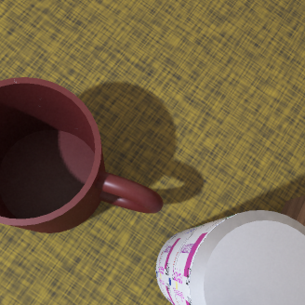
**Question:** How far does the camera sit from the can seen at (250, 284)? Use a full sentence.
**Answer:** The range from the camera to the can seen at (250, 284) is 134mm.

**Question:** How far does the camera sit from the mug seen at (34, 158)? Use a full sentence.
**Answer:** The range from the camera to the mug seen at (34, 158) is 269mm.

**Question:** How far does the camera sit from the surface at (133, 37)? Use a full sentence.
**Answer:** The range from the camera to the surface at (133, 37) is 300mm.

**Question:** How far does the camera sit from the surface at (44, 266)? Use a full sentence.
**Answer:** The range from the camera to the surface at (44, 266) is 257mm.

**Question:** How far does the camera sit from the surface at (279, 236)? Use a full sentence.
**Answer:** The range from the camera to the surface at (279, 236) is 139mm.

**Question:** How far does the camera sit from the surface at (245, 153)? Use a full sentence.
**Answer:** The range from the camera to the surface at (245, 153) is 286mm.

